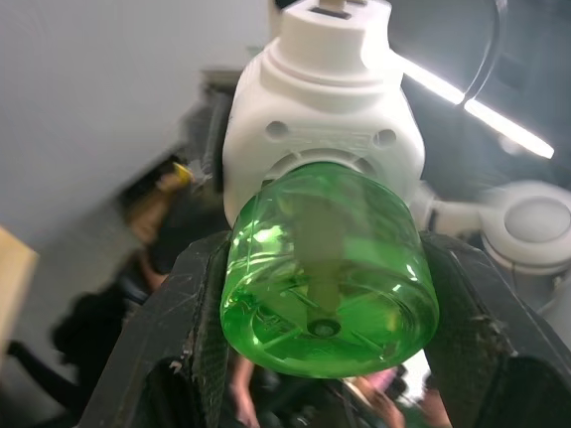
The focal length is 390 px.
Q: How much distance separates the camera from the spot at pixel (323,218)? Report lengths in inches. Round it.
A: 3 inches
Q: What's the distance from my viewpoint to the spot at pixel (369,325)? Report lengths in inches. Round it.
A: 3 inches
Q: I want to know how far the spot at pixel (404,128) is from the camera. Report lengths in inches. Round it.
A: 4 inches
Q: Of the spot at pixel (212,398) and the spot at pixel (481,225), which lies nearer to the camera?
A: the spot at pixel (212,398)
